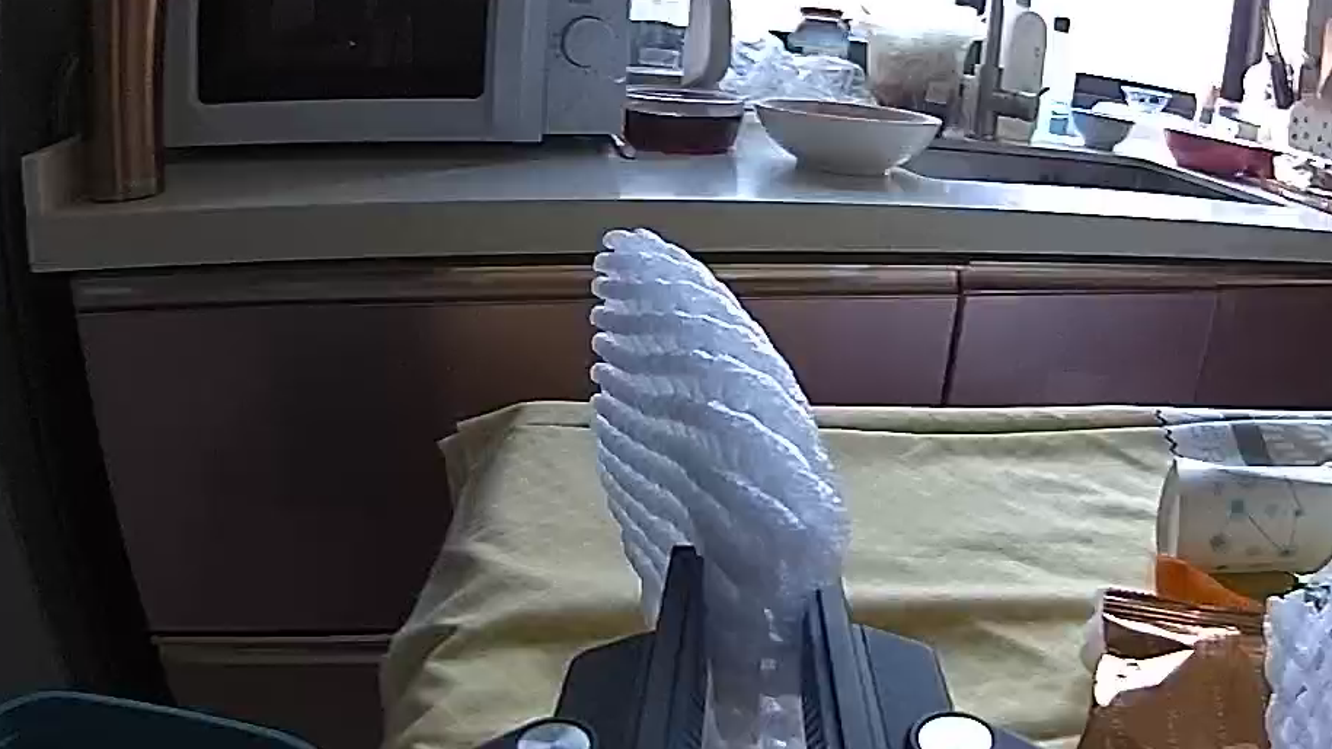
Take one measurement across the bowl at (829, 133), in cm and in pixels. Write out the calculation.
True size ≈ 15.6 cm
Edge pixels: (763, 126), (925, 147)
Size in pixels = sqrt((925 - 763)^2 + (147 - 126)^2) = 163 px
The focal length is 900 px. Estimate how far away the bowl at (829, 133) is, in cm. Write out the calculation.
Depth = focal length * true size / size in pixels = 900 * 15.6 / 163 = 86.1 cm
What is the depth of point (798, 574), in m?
0.115
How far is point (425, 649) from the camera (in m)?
0.298
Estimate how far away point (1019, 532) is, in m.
0.403
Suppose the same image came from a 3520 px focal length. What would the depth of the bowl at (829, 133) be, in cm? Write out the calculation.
Depth = focal length * true size / size in pixels = 3520 * 15.6 / 163 = 336.9 cm
